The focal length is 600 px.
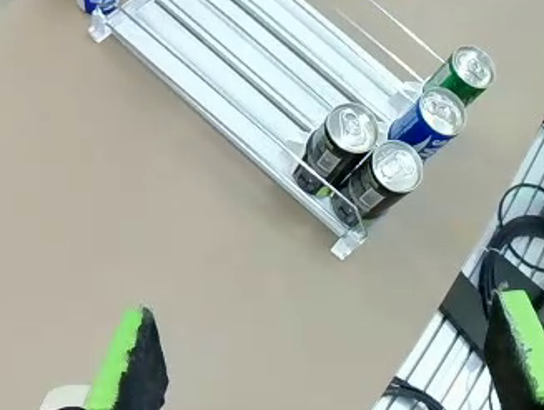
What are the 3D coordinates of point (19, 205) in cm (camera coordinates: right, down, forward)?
(-25.2, 0.4, 56.8)

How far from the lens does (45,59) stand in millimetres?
623

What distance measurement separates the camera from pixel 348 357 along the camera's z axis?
1.989 feet

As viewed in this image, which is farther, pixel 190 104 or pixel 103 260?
pixel 190 104

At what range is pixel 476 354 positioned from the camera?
2.634 ft

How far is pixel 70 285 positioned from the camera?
55.8cm

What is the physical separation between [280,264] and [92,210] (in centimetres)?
19.8

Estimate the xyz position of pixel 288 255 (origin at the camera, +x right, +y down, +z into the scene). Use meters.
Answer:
(0.017, 0.053, 0.625)

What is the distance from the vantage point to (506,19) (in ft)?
2.725

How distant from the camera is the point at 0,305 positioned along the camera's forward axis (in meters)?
0.534

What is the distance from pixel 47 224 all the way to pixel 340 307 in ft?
1.013

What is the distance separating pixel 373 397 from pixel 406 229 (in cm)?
19.2

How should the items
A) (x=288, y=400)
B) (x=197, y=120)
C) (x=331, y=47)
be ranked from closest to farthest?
(x=288, y=400) < (x=197, y=120) < (x=331, y=47)

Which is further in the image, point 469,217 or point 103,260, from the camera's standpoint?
point 469,217

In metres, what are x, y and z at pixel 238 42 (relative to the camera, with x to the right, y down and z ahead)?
(-0.039, -0.188, 0.685)

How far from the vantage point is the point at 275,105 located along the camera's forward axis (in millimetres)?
669

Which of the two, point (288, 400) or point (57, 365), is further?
point (288, 400)

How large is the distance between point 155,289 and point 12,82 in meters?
0.272

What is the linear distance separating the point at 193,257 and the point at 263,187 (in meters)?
0.108

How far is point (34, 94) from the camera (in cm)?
60.7

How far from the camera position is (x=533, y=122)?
77.7 cm

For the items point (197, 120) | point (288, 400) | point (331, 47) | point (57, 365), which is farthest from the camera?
point (331, 47)

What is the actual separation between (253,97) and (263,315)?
24.1cm
